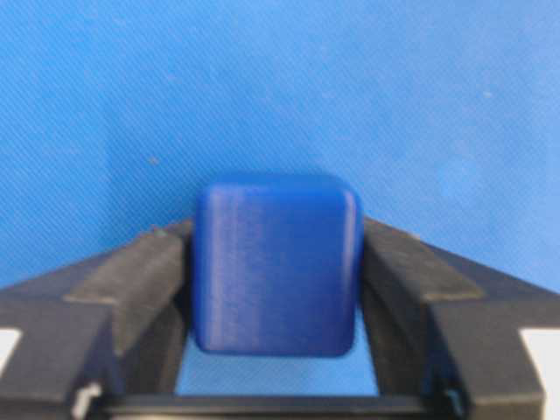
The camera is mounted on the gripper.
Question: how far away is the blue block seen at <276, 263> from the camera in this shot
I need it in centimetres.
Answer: Around 12.7 centimetres.

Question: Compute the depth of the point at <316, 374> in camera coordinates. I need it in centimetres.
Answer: 17.2 centimetres.

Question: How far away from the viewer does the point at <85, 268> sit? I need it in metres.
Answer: Around 0.111 metres.

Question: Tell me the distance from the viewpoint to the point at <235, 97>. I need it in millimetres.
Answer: Estimated at 156 millimetres.

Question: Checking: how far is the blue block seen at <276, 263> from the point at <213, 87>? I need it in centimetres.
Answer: That's roughly 5.7 centimetres.

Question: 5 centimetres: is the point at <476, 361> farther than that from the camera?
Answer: yes

